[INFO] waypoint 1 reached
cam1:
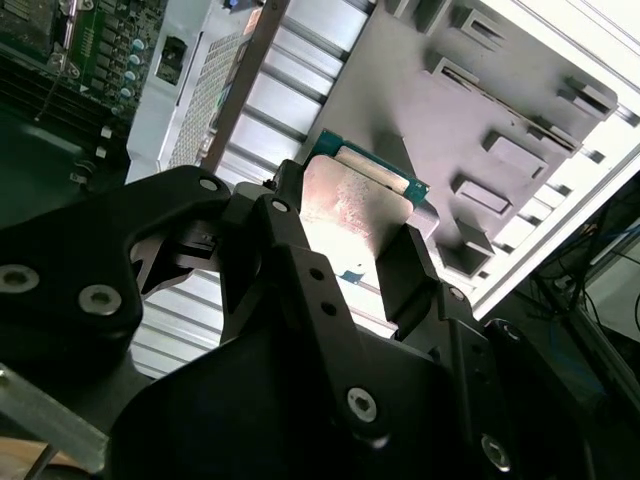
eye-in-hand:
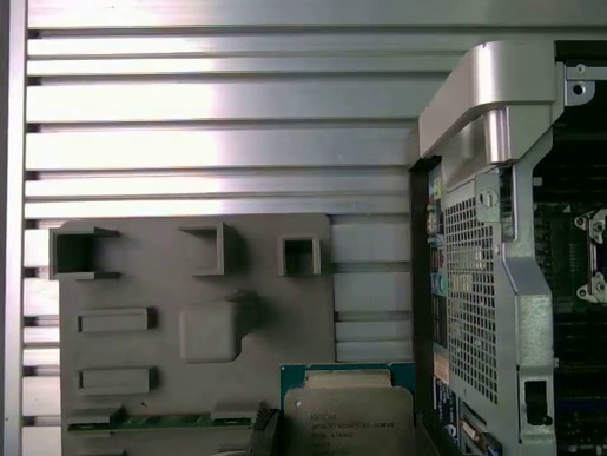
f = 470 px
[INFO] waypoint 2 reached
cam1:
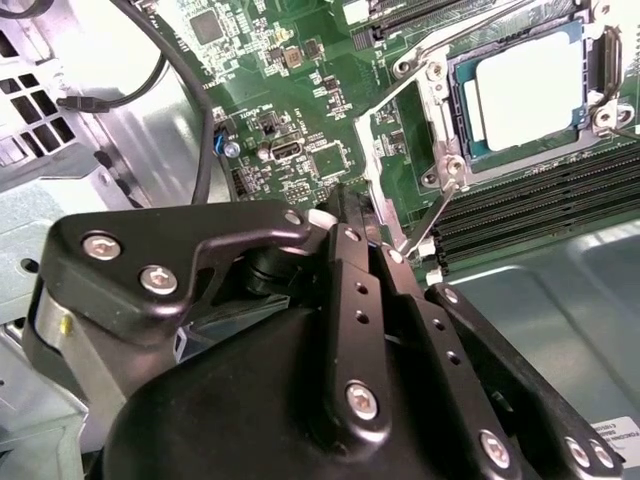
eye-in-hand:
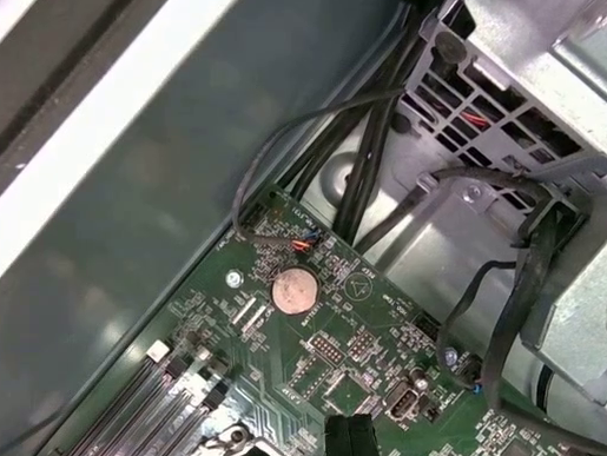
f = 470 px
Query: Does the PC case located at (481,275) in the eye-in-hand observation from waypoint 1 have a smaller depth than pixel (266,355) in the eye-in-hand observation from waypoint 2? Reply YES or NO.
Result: NO
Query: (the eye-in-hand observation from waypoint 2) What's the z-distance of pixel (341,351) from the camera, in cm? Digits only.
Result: 20.6
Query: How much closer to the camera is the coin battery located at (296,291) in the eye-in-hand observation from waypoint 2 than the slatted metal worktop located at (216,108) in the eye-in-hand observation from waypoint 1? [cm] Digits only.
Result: 19.1
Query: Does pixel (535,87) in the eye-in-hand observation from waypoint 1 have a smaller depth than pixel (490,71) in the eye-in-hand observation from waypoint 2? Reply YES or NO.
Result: NO
